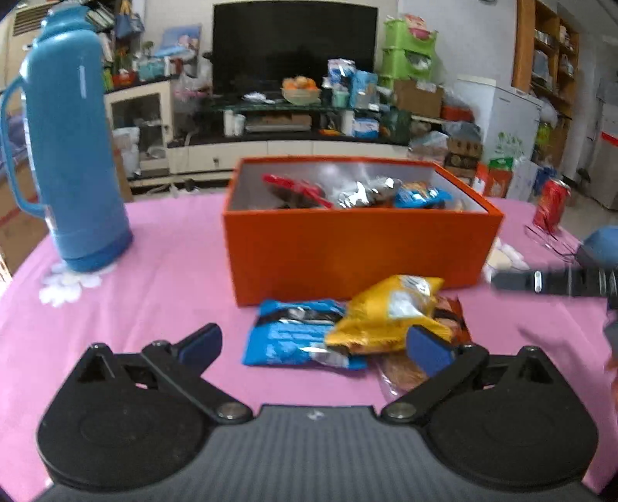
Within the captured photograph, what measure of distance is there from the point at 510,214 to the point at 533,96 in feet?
8.024

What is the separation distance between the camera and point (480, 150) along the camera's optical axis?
1588mm

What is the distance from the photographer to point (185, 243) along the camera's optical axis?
0.366 metres

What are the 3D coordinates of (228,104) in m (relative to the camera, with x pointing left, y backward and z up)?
(0.506, -1.409, 0.856)

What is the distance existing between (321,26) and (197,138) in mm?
1006

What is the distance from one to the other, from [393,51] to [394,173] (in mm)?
1726

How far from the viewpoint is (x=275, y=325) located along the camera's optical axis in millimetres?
235

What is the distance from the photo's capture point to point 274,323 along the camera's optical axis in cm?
23.8

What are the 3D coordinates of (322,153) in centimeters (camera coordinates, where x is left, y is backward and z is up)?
(-2.4, -150.9, 56.4)

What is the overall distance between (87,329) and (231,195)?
0.215 metres

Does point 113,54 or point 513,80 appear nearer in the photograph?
point 113,54

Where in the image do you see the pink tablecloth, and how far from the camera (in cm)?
(162, 278), 30.3 cm

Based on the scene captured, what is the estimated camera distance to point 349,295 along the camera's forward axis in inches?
11.40

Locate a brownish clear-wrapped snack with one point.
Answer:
(401, 373)

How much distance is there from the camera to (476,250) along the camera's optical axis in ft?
0.925

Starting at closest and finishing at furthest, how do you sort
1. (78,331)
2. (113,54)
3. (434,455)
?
(434,455), (78,331), (113,54)

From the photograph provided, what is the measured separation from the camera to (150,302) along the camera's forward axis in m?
0.270

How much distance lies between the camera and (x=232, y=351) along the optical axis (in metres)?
0.233

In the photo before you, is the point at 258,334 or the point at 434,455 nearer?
the point at 434,455

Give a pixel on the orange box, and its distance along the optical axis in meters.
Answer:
(359, 251), 0.257 meters
